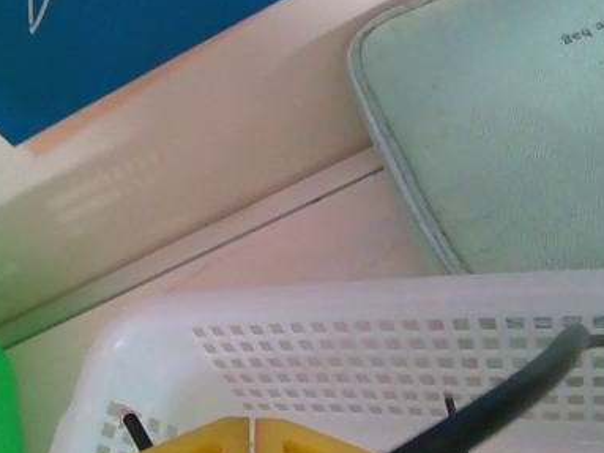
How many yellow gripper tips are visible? There are two yellow gripper tips.
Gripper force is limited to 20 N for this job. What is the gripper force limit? The gripper force limit is 20 N.
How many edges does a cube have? Twelve edges
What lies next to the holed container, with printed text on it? Bag
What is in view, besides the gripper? White basket, pale green bag, flat blue item, black rod-like parts
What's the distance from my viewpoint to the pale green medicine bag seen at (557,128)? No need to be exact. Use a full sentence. The pale green medicine bag seen at (557,128) is at a depth of 30 centimetres.
